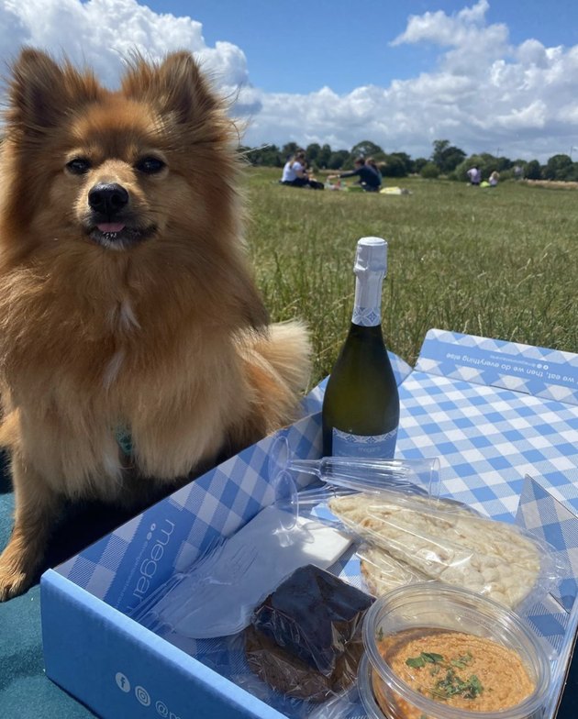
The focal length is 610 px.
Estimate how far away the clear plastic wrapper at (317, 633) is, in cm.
43.7
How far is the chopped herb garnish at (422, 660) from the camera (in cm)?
39.3
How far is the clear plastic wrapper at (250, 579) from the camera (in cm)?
53.1
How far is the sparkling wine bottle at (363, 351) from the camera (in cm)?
70.4
